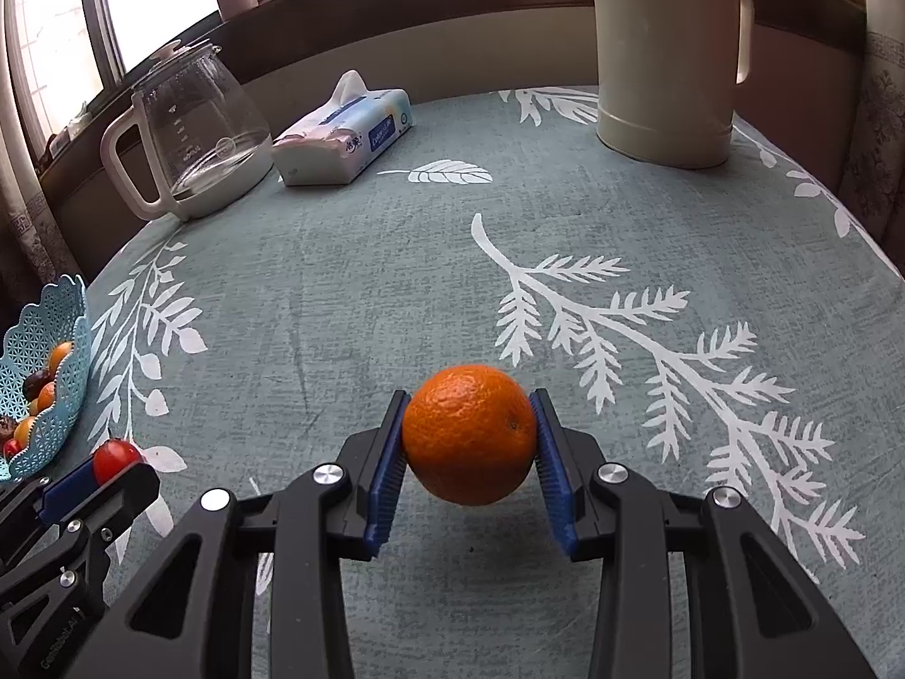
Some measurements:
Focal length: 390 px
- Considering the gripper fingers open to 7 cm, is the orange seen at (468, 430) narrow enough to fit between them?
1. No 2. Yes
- 2
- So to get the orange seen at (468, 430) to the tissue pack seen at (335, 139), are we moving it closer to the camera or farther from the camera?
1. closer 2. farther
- 2
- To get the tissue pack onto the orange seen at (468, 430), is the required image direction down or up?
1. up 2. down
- 2
